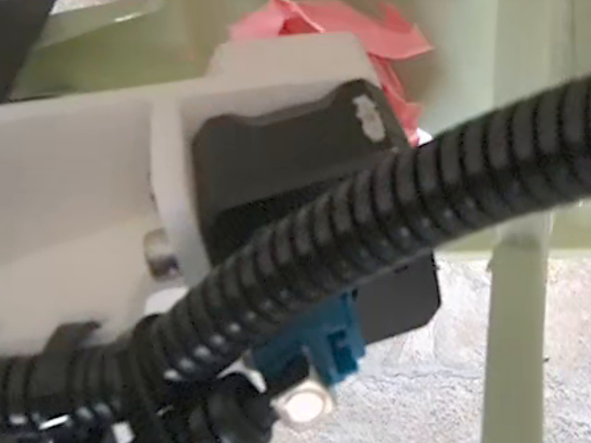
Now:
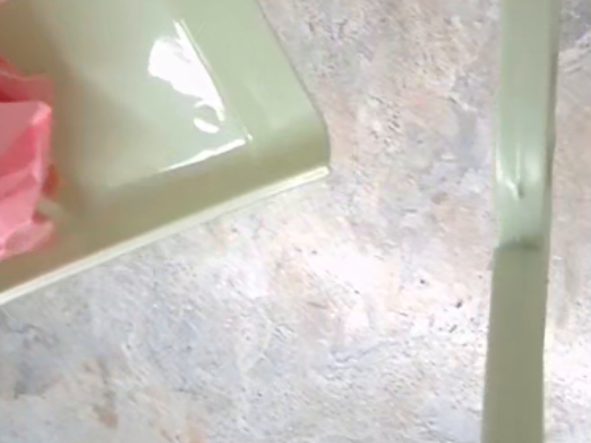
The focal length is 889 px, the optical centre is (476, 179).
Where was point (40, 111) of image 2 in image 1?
moved
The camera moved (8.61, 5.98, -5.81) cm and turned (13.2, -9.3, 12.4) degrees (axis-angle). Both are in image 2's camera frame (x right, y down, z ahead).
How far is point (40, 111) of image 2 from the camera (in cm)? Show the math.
In image 1: it moved, so can't triangulate
Depth ≈ 19.8 cm
